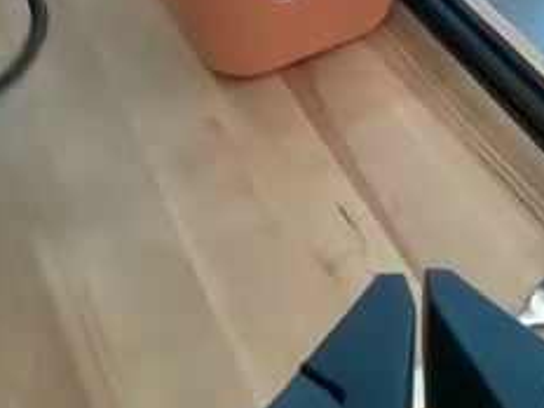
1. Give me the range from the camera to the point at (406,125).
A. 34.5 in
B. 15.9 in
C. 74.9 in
B. 15.9 in
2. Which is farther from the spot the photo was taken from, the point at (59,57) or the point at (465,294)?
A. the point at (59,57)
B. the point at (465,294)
A. the point at (59,57)
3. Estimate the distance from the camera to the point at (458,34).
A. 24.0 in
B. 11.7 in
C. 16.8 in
C. 16.8 in
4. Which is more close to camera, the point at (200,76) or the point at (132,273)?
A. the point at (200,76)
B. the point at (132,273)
B. the point at (132,273)
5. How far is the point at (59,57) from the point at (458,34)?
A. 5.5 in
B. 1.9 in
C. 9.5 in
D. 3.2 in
C. 9.5 in
